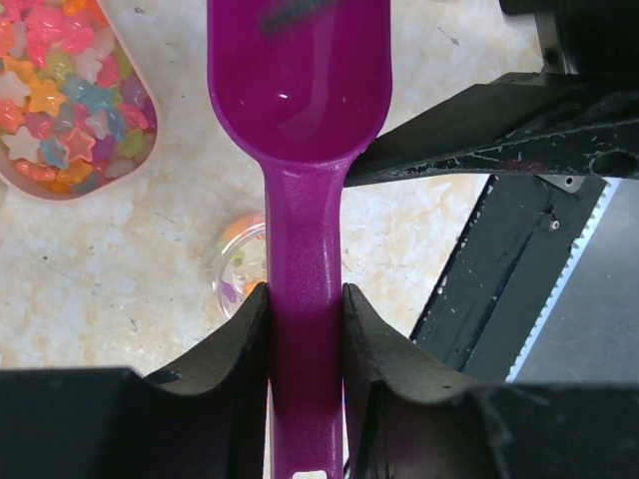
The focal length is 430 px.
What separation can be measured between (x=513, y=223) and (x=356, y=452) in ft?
1.148

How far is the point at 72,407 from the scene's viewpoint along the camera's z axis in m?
0.032

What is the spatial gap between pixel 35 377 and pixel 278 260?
0.306 ft

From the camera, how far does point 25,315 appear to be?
11.99 inches

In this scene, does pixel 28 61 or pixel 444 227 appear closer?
pixel 28 61

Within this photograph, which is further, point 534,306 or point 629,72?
point 534,306

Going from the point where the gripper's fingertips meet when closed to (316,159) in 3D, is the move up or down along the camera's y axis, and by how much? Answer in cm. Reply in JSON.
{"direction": "up", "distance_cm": 4.3}

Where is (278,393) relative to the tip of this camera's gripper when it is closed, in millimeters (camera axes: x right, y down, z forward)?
(-8, 26, -24)

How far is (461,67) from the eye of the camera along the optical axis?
352 millimetres

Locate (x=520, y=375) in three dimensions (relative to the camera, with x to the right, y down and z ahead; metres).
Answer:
(0.205, 0.139, 0.442)

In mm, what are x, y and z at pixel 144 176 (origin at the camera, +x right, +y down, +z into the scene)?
(-126, -45, 305)

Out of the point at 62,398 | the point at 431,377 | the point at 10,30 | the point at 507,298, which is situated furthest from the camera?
the point at 507,298

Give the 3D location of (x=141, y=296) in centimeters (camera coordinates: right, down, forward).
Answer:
(-13.6, 4.4, 32.5)

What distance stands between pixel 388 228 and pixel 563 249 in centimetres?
18.3

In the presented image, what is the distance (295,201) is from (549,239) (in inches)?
14.25

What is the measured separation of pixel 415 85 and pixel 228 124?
10.10 inches

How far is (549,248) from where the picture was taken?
0.413 m

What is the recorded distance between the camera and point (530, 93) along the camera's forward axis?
0.130m

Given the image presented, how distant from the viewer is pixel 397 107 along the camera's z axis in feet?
1.132

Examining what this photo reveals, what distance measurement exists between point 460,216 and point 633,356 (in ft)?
0.933

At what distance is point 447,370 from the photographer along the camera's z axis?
8.2cm

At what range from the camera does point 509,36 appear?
14.04 inches

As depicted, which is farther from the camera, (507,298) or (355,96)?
(507,298)

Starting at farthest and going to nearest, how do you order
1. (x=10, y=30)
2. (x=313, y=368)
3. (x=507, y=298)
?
1. (x=507, y=298)
2. (x=10, y=30)
3. (x=313, y=368)

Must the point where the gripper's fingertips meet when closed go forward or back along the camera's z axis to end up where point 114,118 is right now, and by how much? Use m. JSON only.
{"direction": "forward", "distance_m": 0.124}

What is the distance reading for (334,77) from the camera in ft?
0.449

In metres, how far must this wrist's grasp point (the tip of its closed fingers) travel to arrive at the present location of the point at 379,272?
0.233
